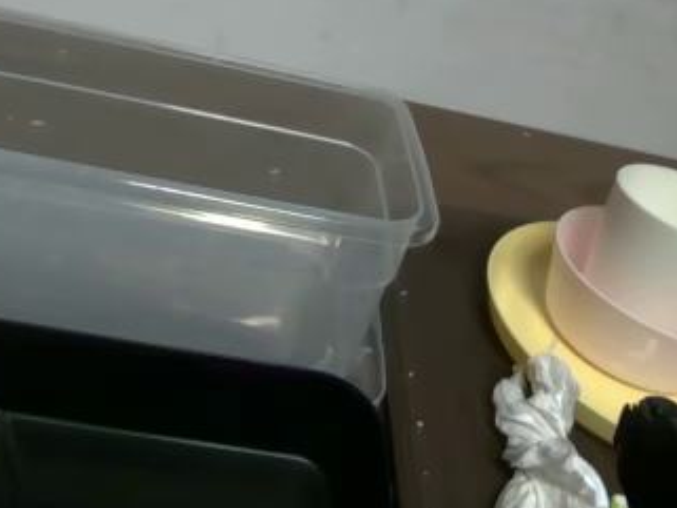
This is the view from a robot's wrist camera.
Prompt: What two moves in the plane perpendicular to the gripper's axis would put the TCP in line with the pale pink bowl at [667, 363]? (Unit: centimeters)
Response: In the gripper's frame, pointing the fingers straight at the pale pink bowl at [667, 363] calls for a shift of 17.4 cm right and 14.9 cm down.

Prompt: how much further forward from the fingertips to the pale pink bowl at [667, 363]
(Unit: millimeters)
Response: The pale pink bowl at [667, 363] is 195 mm ahead.

